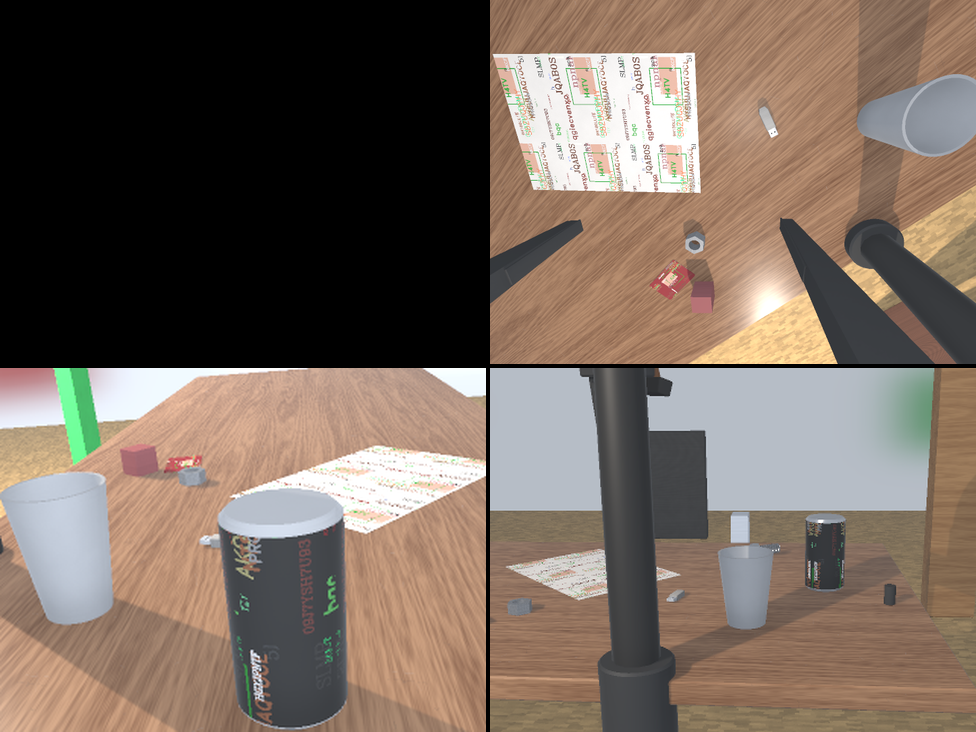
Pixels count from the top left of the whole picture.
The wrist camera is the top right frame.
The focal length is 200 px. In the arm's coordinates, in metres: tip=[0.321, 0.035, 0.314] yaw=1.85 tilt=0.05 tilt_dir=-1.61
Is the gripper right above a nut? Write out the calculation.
Nut: pixel (693, 246)
Going straight down, the gripper lands at: (722, 152)
Offset right in the picture ≈ -0.058 m
Offset up in the picture ≈ -0.172 m
Picture right, in the arm's axes = (cos(yaw), sin(yaw)) = (cos(1.85), sin(1.85)) = (-0.276, 0.961)
Picture up, in the arm's axes = (-sin(yaw), cos(yaw)) = (-0.961, -0.276)
Move = offset right · picture right + offset up · picture up = -0.058 · (-0.276, 0.961) + (-0.172) · (-0.961, -0.276) = (0.181, -0.008) m
Goal = tip + move = (0.321, 0.035) + (0.181, -0.008) = (0.502, 0.027) m
Length of the move = √(0.181² + (-0.008)²) = 0.181 m
Lined up (within 0.02 m)? 0.181 ≥ 0.02, so no
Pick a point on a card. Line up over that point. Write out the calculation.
Card: pixel (672, 279)
Going straight down, the gripper lands at: (722, 152)
Offset right in the picture ≈ -0.108 m
Offset up in the picture ≈ -0.255 m
Picture right, in the arm's axes = (cos(yaw), sin(yaw)) = (cos(1.85), sin(1.85)) = (-0.276, 0.961)
Picture up, in the arm's axes = (-sin(yaw), cos(yaw)) = (-0.961, -0.276)
Move = offset right · picture right + offset up · picture up = -0.108 · (-0.276, 0.961) + (-0.255) · (-0.961, -0.276) = (0.275, -0.033) m
Goal = tip + move = (0.321, 0.035) + (0.275, -0.033) = (0.596, 0.002) m
Length of the move = √(0.275² + (-0.033)²) = 0.277 m
Already lined up (within 0.02 m)? 0.277 ≥ 0.02, so no
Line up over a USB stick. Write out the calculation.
USB stick: pixel (768, 121)
Going straight down, the gripper lands at: (722, 152)
Offset right in the picture ≈ 0.069 m
Offset up in the picture ≈ 0.047 m
Picture right, in the arm's axes = (cos(yaw), sin(yaw)) = (cos(1.85), sin(1.85)) = (-0.276, 0.961)
Picture up, in the arm's axes = (-sin(yaw), cos(yaw)) = (-0.961, -0.276)
Move = offset right · picture right + offset up · picture up = 0.069 · (-0.276, 0.961) + 0.047 · (-0.961, -0.276) = (-0.064, 0.053) m
Goal = tip + move = (0.321, 0.035) + (-0.064, 0.053) = (0.257, 0.088) m
Length of the move = √((-0.064)² + 0.053²) = 0.083 m
Already lined up (within 0.02 m)? 0.083 ≥ 0.02, so no
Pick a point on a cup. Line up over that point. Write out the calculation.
Cup: pixel (927, 118)
Going straight down, the gripper lands at: (722, 152)
Offset right in the picture ≈ 0.259 m
Offset up in the picture ≈ 0.050 m
Picture right, in the arm's axes = (cos(yaw), sin(yaw)) = (cos(1.85), sin(1.85)) = (-0.276, 0.961)
Picture up, in the arm's axes = (-sin(yaw), cos(yaw)) = (-0.961, -0.276)
Move = offset right · picture right + offset up · picture up = 0.259 · (-0.276, 0.961) + 0.050 · (-0.961, -0.276) = (-0.120, 0.235) m
Goal = tip + move = (0.321, 0.035) + (-0.120, 0.235) = (0.201, 0.270) m
Length of the move = √((-0.120)² + 0.235²) = 0.264 m
Already lined up (within 0.02 m)? 0.264 ≥ 0.02, so no
